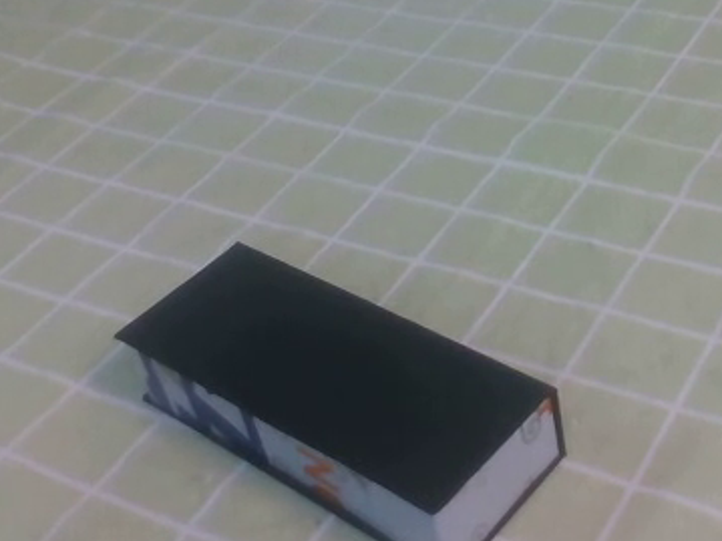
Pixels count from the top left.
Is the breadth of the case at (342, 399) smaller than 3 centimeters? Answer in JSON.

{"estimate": false}

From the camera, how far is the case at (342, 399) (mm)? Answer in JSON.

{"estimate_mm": 422}

